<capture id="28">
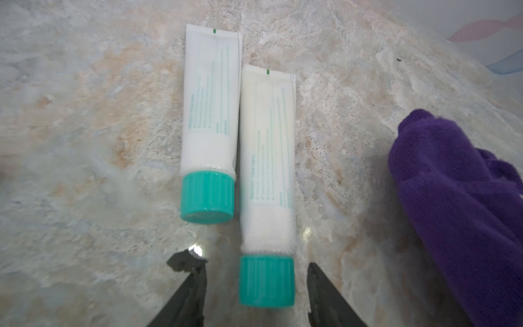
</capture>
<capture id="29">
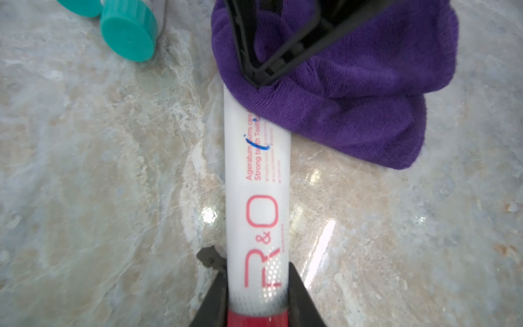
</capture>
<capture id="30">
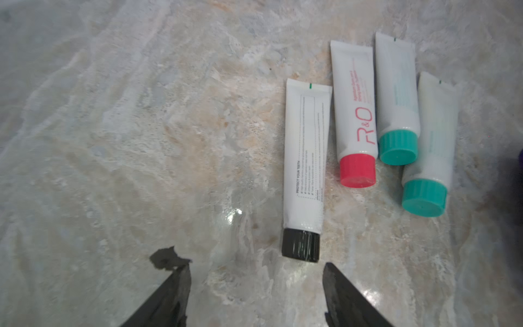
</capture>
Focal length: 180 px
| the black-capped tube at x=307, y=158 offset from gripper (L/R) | Right: 0.041 m |
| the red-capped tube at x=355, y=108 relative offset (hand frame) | Right: 0.088 m, up: 0.055 m, forward: 0.109 m |
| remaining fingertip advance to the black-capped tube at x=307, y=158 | 0.078 m |
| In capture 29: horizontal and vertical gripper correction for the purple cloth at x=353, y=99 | Right: 0.057 m, up: 0.071 m |
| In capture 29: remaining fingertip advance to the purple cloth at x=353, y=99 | 0.053 m |
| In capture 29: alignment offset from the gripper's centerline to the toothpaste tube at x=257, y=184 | Left: 0.001 m, up: 0.041 m |
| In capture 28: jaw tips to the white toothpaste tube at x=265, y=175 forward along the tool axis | 0.032 m |
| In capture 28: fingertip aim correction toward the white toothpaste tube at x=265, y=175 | Right: 0.004 m, up: 0.033 m |
